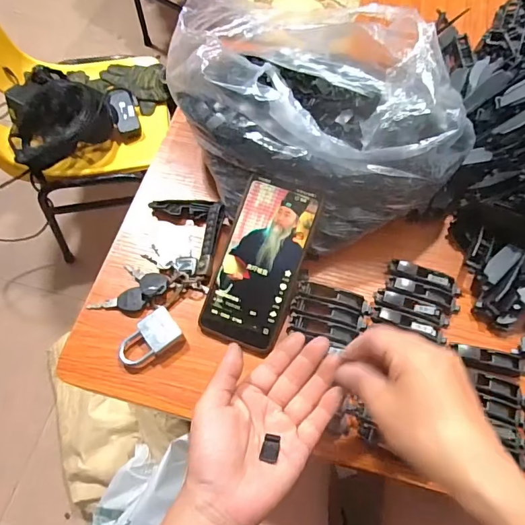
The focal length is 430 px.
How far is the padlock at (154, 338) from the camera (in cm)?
42.0
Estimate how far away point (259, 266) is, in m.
0.420
